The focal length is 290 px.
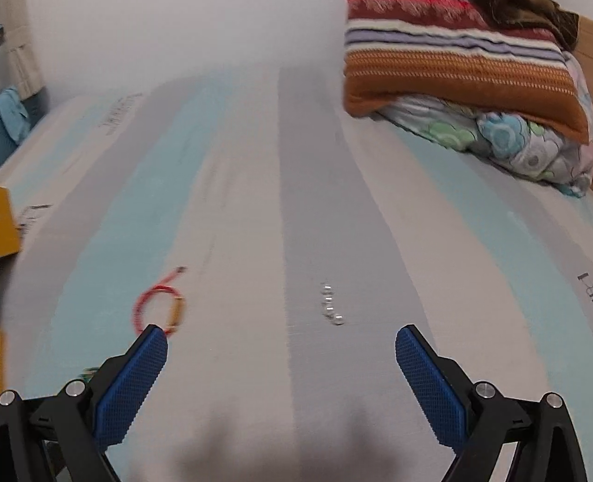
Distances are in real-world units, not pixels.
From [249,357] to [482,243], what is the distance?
36.7 centimetres

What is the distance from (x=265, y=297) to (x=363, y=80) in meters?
0.603

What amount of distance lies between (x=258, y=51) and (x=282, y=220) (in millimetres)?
851

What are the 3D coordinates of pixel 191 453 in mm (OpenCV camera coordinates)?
(-85, 175, 177)

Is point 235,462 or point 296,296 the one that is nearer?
point 235,462

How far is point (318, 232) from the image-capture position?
1.240ft

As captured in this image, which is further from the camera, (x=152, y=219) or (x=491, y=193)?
(x=491, y=193)

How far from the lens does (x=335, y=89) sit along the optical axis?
809 mm

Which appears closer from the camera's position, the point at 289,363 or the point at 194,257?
the point at 289,363

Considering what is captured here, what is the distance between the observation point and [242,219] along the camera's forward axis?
0.395 metres

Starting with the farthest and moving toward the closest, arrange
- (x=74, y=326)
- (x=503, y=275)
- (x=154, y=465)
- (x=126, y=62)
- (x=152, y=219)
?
(x=126, y=62) > (x=152, y=219) > (x=503, y=275) > (x=74, y=326) > (x=154, y=465)

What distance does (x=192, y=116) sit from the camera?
0.682m

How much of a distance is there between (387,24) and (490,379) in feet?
2.584

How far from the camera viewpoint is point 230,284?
308mm

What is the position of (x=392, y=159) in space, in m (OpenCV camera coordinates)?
(0.199, -0.170, 0.555)

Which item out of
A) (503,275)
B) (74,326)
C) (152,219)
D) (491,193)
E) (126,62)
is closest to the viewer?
(74,326)

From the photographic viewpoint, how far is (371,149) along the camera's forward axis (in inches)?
22.73

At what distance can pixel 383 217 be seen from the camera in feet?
1.334

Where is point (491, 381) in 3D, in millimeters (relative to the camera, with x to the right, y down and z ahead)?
(206, 144, 222)

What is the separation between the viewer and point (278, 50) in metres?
0.899

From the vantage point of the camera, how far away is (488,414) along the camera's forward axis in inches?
2.09

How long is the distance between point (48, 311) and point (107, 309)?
0.102 m

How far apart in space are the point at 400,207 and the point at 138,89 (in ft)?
3.296
